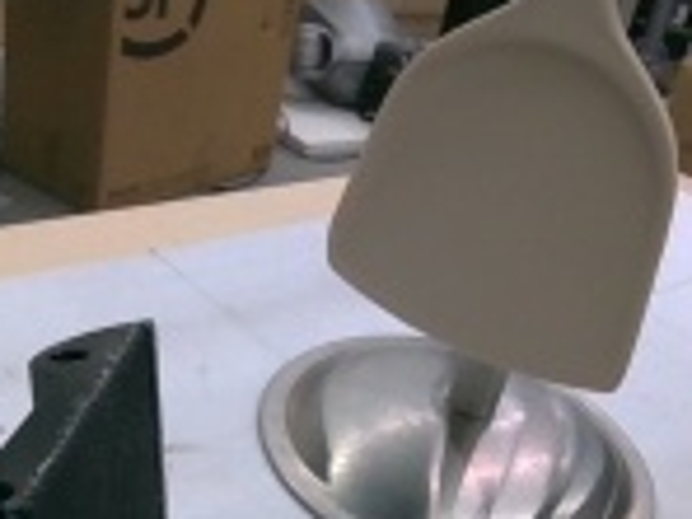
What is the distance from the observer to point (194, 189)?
207.1 centimetres

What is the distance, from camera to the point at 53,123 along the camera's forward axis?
1.898 meters

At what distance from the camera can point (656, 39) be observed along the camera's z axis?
11.912ft

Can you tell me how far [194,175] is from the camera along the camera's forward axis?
80.87 inches

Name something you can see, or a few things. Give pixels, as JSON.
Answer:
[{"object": "hanging spatula", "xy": [507, 180]}]

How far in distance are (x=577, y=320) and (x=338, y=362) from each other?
14.3cm

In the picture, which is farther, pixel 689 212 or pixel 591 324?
pixel 689 212

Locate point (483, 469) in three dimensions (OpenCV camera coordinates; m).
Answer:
(0.049, 0.075, 0.356)

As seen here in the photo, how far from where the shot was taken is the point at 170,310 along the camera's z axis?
42.9 centimetres

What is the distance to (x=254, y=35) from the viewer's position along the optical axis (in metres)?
2.022

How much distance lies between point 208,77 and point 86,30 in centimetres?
27.1

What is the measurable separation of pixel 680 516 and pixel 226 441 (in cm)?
16.9

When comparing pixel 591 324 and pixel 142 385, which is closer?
pixel 142 385

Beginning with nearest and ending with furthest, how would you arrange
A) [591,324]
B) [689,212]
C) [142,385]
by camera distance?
[142,385]
[591,324]
[689,212]

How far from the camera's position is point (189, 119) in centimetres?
198.2

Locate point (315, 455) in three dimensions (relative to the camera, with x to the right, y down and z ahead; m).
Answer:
(-0.011, 0.069, 0.350)

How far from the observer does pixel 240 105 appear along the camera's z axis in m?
2.078

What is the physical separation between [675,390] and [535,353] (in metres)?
0.192
